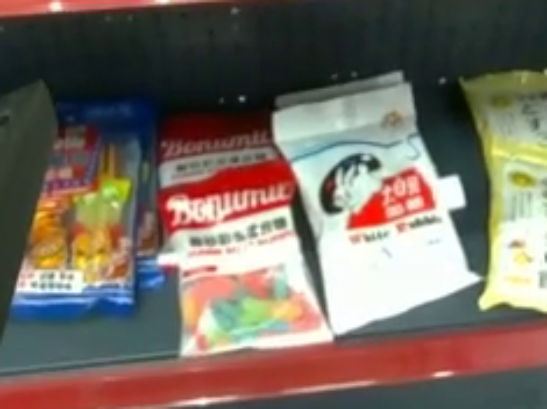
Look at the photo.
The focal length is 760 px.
Q1. Depth reading at the surface at x=541, y=377?
Options: 2.126 m | 1.021 m
A1. 1.021 m

Q2. Please verify whether the lens is less than 0.7 m from the surface at x=354, y=396.
Options: No | Yes
A2. No

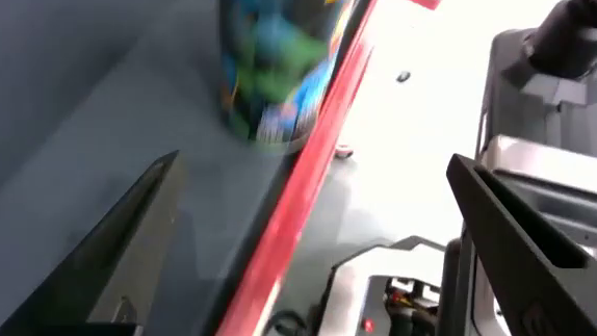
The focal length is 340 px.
Q3. Depth reading at the surface at x=400, y=261?
Options: 0.208 m | 0.451 m | 0.096 m | 0.980 m
A3. 0.980 m

Q4. Please verify whether the lens is less than 0.1 m from the surface at x=321, y=113.
Options: No | Yes
A4. No

